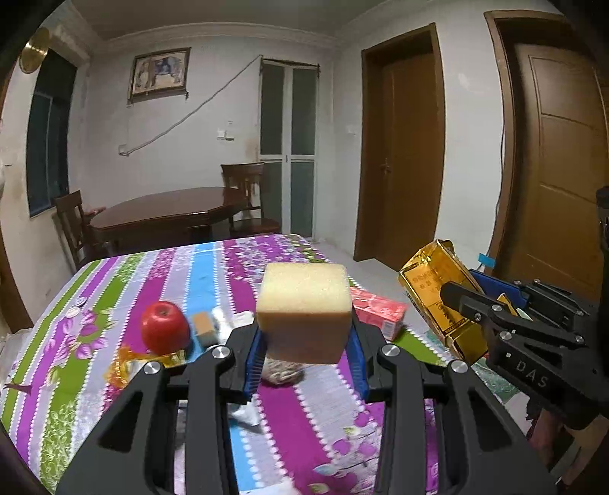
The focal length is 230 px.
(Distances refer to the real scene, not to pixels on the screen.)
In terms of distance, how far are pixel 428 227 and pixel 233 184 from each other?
176.1 cm

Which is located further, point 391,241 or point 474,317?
point 391,241

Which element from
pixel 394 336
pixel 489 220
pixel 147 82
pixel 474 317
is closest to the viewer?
pixel 474 317

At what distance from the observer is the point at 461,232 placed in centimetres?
122.0

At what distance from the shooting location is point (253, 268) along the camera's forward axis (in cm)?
53.5

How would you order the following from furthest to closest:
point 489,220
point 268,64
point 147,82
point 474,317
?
point 268,64 → point 147,82 → point 489,220 → point 474,317

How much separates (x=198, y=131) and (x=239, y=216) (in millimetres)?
960

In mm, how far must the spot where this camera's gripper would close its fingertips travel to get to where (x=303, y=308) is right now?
46

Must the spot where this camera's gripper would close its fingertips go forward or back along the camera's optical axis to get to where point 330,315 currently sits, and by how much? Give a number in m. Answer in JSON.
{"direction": "back", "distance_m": 0.043}

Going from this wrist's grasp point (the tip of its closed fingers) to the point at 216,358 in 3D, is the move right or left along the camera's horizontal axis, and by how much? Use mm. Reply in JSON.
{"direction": "left", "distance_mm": 31}

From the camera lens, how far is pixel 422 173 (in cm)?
164.8

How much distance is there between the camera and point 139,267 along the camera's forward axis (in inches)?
20.37

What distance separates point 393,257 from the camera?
214.6 cm

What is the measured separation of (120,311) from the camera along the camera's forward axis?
0.34 m

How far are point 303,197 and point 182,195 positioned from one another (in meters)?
1.38

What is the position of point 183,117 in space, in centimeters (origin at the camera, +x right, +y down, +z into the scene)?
(-115.5, -126.6, 169.9)

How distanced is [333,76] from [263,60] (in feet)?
2.70

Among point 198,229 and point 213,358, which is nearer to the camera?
point 213,358

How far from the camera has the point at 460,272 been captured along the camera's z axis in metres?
0.14

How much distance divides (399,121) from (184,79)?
2042mm

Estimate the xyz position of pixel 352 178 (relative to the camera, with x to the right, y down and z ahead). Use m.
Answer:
(0.455, -0.728, 2.205)

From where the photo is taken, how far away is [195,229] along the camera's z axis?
1.11 m

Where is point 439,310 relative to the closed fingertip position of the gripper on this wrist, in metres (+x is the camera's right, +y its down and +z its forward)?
(0.094, 0.007, 0.012)

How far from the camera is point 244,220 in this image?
223.1 centimetres

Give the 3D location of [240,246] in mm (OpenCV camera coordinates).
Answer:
(-194, -16, 672)

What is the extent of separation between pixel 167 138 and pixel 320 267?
7.658 ft

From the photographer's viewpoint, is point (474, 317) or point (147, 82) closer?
point (474, 317)
